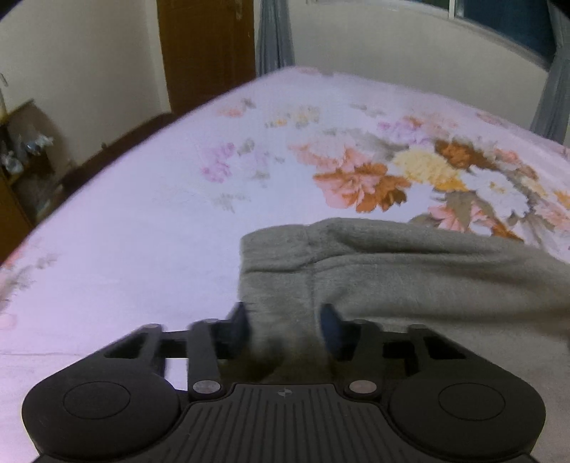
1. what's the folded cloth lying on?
a pale sheet with a floral print
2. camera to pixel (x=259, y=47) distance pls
130.0 cm
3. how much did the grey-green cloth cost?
Can't tell the cloth's price from a photo.
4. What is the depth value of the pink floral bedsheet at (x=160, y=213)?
25.0 cm
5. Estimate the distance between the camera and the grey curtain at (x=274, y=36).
120.1 cm
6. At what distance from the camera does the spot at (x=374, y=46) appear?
117.0 cm
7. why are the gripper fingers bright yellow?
they're not yellow, they're black
